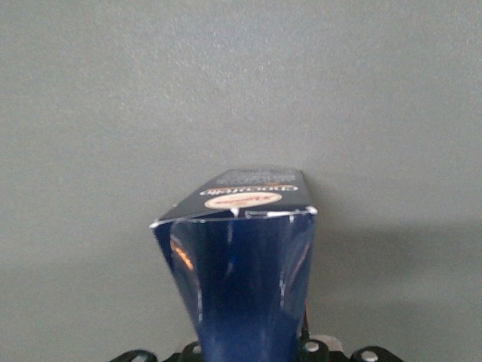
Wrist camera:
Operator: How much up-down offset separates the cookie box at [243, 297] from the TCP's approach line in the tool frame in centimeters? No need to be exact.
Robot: up by 4 cm
